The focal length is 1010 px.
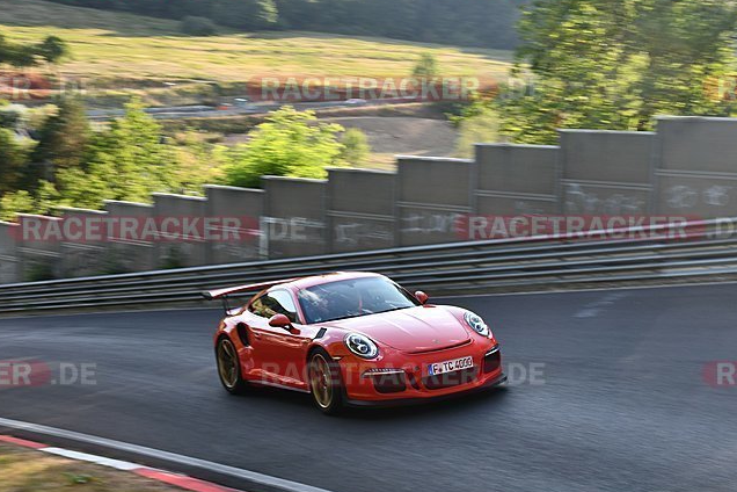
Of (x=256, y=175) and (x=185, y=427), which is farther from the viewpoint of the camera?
(x=256, y=175)

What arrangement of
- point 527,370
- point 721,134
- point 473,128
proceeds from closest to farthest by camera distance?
point 527,370 → point 721,134 → point 473,128

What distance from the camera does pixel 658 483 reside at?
6.73 m

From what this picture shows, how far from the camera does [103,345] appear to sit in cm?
1776

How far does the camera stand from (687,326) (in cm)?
1193

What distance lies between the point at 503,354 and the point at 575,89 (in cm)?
1634

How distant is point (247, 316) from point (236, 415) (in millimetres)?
1410

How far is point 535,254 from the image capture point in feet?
53.9

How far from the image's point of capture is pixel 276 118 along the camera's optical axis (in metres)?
28.7

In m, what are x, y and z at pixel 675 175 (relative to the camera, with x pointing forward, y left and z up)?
(15.83, -4.81, 1.10)

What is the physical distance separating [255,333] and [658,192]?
7773 millimetres

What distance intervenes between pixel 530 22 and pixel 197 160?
33.5m

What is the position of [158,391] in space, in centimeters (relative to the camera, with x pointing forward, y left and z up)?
(1249, 258, -178)

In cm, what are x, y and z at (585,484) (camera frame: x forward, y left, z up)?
(690, -149, -163)

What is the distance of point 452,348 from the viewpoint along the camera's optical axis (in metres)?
9.35

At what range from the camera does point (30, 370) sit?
1592 cm

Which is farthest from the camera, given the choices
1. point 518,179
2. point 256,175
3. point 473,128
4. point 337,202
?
point 473,128

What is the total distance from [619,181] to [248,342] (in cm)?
779

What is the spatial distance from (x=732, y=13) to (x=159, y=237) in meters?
15.5

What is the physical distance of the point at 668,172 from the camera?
52.2 feet

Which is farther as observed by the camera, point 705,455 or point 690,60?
point 690,60

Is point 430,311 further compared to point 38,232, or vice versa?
point 38,232

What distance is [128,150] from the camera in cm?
5629
